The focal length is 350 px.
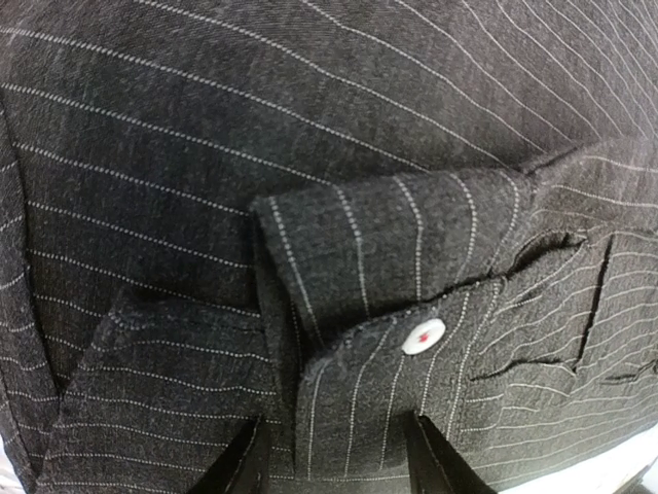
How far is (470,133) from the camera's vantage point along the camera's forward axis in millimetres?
91

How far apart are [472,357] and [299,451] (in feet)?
0.194

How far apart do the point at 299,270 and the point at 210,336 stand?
2.9 centimetres

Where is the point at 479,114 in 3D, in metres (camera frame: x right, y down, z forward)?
(0.042, -0.041, 0.090)

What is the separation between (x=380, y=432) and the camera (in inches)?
3.71

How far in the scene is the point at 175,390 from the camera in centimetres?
7.8

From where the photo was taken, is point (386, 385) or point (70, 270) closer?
point (70, 270)

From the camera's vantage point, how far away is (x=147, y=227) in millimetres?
70

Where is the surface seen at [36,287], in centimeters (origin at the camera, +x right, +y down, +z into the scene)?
(-7.3, 0.8, 6.3)

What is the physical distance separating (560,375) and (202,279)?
0.150m

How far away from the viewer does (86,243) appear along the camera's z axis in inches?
2.57

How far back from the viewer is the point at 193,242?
7.4 cm

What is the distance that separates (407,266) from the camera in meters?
0.073

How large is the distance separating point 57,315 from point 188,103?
0.200 ft

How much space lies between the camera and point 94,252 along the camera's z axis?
0.218 feet

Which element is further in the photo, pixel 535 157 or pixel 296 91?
pixel 535 157
